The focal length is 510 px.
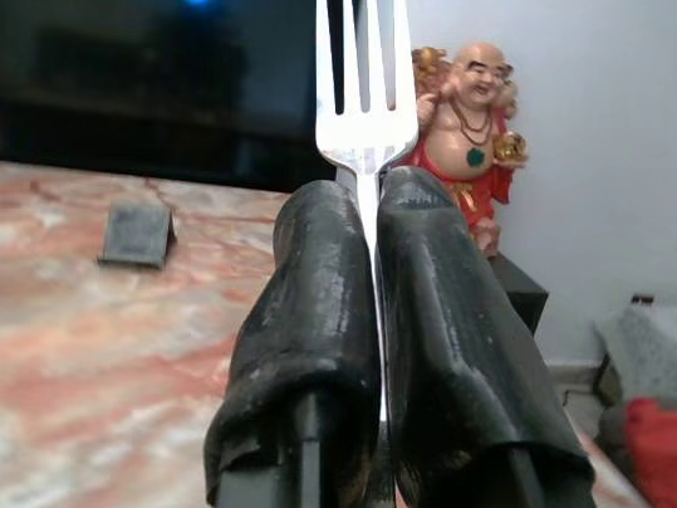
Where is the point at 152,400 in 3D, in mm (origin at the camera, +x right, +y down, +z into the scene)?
(-117, 93, 324)

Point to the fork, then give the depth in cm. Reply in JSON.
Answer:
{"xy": [368, 135], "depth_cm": 11.4}

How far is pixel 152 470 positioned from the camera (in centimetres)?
27.4

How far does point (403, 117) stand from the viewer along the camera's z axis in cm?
11.5

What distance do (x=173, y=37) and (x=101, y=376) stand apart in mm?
799

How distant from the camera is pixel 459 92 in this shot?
1.00 meters

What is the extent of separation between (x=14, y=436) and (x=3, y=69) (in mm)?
881

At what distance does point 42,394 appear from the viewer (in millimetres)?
313

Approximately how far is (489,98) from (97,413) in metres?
0.92

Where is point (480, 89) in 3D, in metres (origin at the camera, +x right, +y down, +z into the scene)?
(0.279, -0.321, 0.995)

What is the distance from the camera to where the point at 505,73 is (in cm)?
102.9

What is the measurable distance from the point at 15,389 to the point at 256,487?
0.31 m

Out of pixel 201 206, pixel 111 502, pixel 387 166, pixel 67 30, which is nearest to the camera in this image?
pixel 387 166

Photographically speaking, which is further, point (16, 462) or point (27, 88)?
point (27, 88)

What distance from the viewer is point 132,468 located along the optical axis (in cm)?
27.3

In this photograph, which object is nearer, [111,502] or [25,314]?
[111,502]

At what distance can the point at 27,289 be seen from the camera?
421 mm

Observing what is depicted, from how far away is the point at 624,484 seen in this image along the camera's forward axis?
1.095 ft
